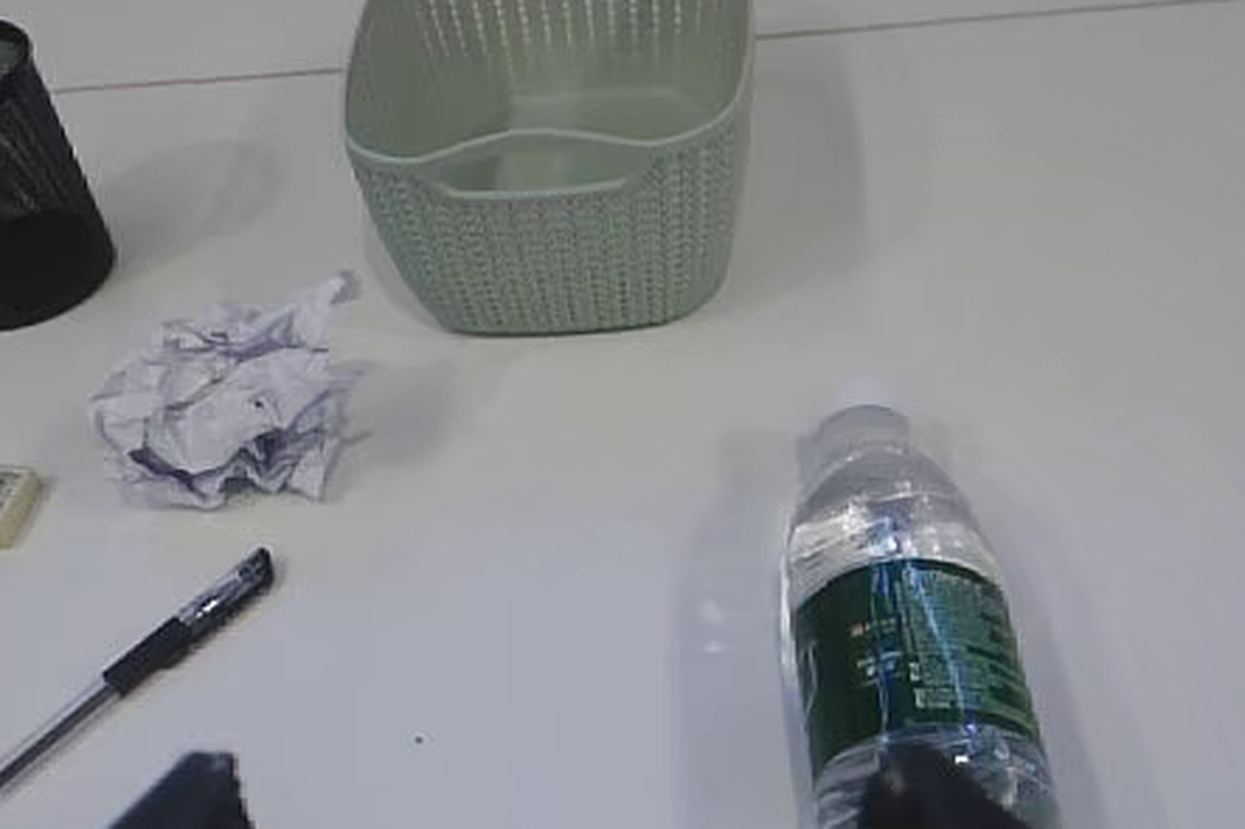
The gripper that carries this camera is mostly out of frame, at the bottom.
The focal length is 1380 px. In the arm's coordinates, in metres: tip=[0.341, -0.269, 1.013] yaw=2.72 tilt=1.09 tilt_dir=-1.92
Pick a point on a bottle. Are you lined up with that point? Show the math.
Bottle: at (895, 594)
Spot straight below the gripper: below the image
Error right in the image ≈ 0.072 m
Error up in the image ≈ 0.148 m
Image right, in the arm's axes = (cos(yaw), sin(yaw)) = (cos(2.72), sin(2.72)) = (-0.912, 0.409)
Image up, in the arm's axes = (-sin(yaw), cos(yaw)) = (-0.409, -0.912)
Move = error right · image right + error up · image up = 0.072 · (-0.912, 0.409) + 0.148 · (-0.409, -0.912) = (-0.126, -0.106) m
Goal = tip + move = (0.341, -0.269) + (-0.126, -0.106) = (0.215, -0.375) m
Distance to move = √((-0.126)² + (-0.106)²) = 0.165 m
Lined up (within 0.02 m)? 0.165 ≥ 0.02, so no
